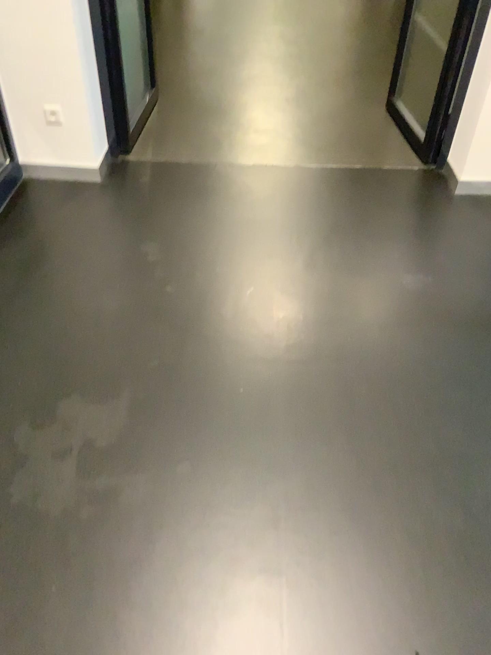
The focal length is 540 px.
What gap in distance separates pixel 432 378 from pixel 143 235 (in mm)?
1440

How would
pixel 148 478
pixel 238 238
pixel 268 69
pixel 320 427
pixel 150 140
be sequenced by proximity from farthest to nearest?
pixel 268 69
pixel 150 140
pixel 238 238
pixel 320 427
pixel 148 478

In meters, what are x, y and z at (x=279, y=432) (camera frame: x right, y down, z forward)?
(0.10, 0.34, 1.73)

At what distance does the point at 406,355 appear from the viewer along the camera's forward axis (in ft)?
6.59

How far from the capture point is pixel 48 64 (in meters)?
2.57

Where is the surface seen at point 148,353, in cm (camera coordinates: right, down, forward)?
(-36, 10, 198)

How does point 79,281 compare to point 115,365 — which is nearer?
point 115,365

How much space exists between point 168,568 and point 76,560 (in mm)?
239

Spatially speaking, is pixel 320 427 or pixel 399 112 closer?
pixel 320 427

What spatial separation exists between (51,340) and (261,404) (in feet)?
2.69

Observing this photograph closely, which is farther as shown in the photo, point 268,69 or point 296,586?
point 268,69

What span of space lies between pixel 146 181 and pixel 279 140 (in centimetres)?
97

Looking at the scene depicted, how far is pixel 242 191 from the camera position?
2.93 meters

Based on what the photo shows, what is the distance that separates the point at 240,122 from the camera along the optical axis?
363 centimetres

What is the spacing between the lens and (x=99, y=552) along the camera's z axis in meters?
1.41

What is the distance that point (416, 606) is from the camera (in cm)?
135

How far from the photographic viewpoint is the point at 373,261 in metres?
2.45

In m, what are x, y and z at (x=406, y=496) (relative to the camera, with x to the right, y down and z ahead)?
(0.46, 0.49, 1.57)

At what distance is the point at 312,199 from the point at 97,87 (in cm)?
122

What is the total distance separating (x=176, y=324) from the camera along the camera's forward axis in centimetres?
210

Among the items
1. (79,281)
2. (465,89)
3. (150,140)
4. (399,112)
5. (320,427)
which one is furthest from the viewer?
(399,112)

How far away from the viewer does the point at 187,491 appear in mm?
1562

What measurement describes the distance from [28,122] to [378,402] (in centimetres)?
219
